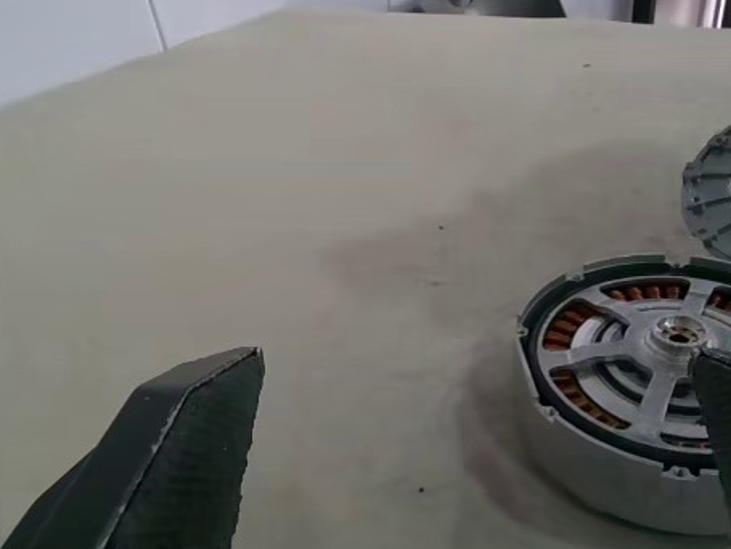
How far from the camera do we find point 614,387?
6.42 inches

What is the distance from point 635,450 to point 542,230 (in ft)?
0.48

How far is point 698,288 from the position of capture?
187mm

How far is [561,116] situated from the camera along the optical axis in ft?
1.29

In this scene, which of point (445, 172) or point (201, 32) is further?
point (201, 32)

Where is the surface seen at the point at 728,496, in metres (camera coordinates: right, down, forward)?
(0.052, 0.032, 0.086)

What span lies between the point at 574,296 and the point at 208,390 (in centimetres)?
13.9

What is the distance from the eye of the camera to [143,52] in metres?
0.68

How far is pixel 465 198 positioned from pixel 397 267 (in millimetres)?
67

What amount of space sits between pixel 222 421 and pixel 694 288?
0.16m

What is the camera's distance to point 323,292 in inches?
10.18

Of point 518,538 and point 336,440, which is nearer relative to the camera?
point 518,538

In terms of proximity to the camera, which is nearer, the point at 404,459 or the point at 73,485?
the point at 73,485

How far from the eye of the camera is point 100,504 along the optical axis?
0.202ft

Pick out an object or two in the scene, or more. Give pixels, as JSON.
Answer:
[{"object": "spoked rotor", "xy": [681, 350]}]

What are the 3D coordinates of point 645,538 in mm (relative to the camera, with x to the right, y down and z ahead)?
(68, 65, 148)

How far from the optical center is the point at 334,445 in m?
0.19

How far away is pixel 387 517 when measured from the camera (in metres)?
0.16
